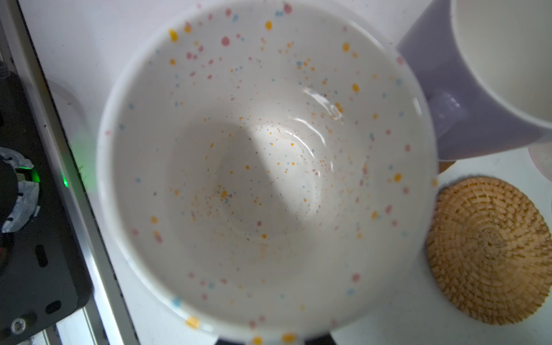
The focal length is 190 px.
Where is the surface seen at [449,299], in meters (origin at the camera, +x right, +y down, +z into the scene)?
(0.137, 0.096, 0.152)

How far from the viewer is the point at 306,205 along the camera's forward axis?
0.447 ft

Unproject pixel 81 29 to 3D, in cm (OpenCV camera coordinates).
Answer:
(-17.8, -12.0, 17.7)

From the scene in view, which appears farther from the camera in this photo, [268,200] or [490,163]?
[490,163]

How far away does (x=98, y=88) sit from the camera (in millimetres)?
170

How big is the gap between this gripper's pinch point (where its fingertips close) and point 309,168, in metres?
0.071

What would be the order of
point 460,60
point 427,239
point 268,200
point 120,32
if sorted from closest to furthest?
point 460,60
point 268,200
point 427,239
point 120,32

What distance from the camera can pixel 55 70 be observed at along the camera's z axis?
0.171 m

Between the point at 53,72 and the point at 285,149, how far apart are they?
0.216 meters

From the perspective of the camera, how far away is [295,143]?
13.8 centimetres

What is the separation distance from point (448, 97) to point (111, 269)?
9.43 inches

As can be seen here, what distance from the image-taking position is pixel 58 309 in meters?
0.139

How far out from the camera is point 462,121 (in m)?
0.083

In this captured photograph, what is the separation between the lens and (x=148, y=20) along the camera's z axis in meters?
0.180

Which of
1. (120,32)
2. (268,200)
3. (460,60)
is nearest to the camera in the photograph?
(460,60)

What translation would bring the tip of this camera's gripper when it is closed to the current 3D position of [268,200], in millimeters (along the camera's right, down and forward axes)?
(-4, -30, 42)

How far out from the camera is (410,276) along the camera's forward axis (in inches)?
6.18

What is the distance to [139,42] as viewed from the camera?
0.177 m

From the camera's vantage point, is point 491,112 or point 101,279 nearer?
point 491,112

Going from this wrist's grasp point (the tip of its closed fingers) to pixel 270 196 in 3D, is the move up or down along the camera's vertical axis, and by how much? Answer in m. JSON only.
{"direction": "up", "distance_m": 0.033}

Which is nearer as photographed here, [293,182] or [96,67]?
[293,182]

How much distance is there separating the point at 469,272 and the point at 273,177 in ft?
0.568

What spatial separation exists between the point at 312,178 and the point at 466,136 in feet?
0.264

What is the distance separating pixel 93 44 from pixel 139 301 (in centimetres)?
21.2

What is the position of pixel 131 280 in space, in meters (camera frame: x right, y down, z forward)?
(-0.112, 0.081, 0.150)

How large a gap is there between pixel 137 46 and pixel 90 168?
109 millimetres

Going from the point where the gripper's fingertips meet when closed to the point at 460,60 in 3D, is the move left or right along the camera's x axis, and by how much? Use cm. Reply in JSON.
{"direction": "right", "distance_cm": 7.2}
